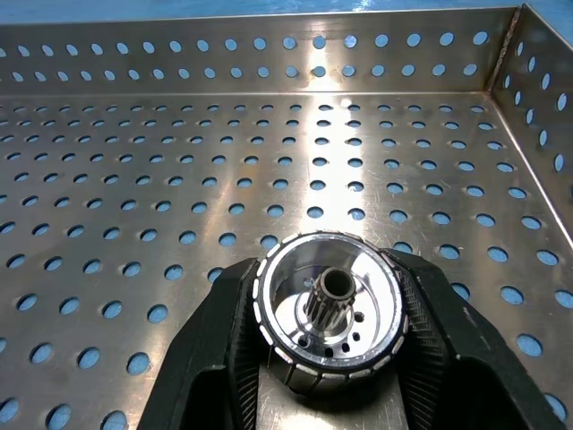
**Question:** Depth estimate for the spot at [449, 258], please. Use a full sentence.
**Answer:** The spot at [449, 258] sits 13.1 cm from the camera.

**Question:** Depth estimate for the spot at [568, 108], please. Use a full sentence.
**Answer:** The spot at [568, 108] sits 14.0 cm from the camera.

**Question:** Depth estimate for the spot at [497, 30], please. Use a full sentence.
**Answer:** The spot at [497, 30] sits 18.2 cm from the camera.

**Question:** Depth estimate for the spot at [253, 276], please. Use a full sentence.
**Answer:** The spot at [253, 276] sits 9.7 cm from the camera.

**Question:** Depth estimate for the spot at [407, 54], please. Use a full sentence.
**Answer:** The spot at [407, 54] sits 19.5 cm from the camera.

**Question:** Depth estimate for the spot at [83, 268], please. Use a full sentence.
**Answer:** The spot at [83, 268] sits 13.8 cm from the camera.

